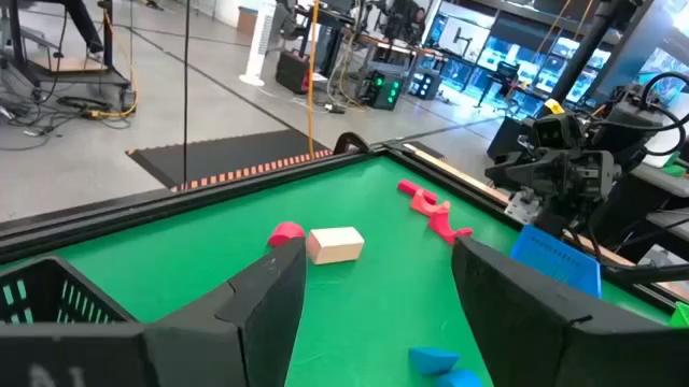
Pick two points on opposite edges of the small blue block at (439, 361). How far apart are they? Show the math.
Physical size: about 3.9 cm
Edge pixels: (412, 361), (457, 361)
Apparent size = 457 - 412 = 45 px
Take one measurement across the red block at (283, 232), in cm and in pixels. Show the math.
Physical size: about 3.9 cm
Edge pixels: (268, 238), (300, 227)
Apparent size = sqrt((300 - 268)^2 + (238 - 227)^2) = 34 px
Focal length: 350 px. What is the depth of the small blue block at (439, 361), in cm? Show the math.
Distance from the camera = focal length * physical size / apparent size = 350 * 3.9 / 45 = 30.3 cm
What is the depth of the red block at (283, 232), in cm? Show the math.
Distance from the camera = focal length * physical size / apparent size = 350 * 3.9 / 34 = 40.1 cm
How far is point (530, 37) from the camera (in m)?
4.736
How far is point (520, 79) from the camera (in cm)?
494.2
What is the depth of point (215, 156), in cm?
224.6
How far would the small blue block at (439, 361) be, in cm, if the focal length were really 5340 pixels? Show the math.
Distance from the camera = focal length * physical size / apparent size = 5340 * 3.9 / 45 = 462.8 cm
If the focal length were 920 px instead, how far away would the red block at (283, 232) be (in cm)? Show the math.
Distance from the camera = focal length * physical size / apparent size = 920 * 3.9 / 34 = 105.5 cm
